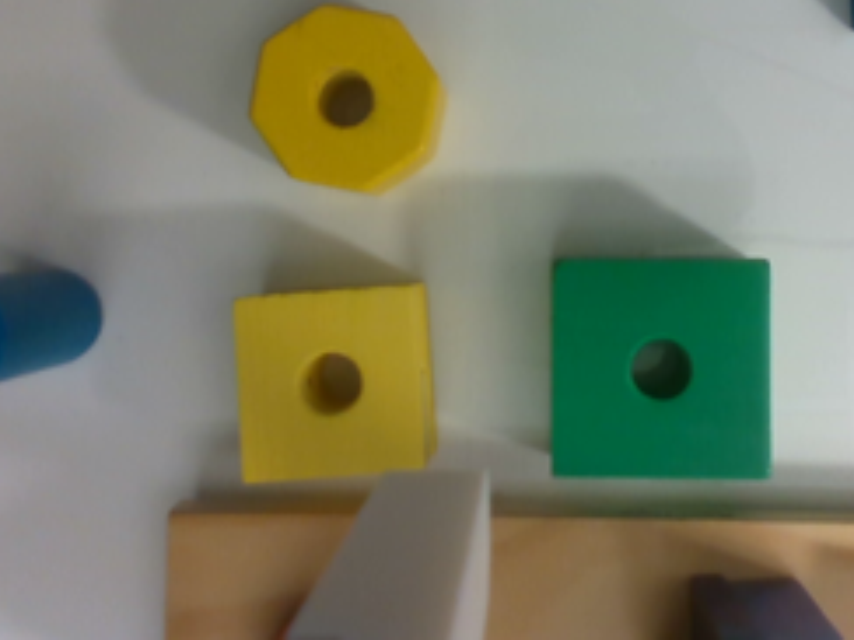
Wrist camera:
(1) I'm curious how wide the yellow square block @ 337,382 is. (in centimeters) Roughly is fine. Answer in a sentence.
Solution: It's about 5 cm across.
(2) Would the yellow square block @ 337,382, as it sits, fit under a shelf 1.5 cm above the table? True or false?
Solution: False.
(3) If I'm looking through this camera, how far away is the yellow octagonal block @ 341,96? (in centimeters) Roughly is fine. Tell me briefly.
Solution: Depth: 32 cm.
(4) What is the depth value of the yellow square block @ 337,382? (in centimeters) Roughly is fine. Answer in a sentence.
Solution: Its depth is about 32 cm.
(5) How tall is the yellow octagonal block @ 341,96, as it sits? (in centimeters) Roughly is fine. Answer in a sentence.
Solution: It stands 3 cm high.
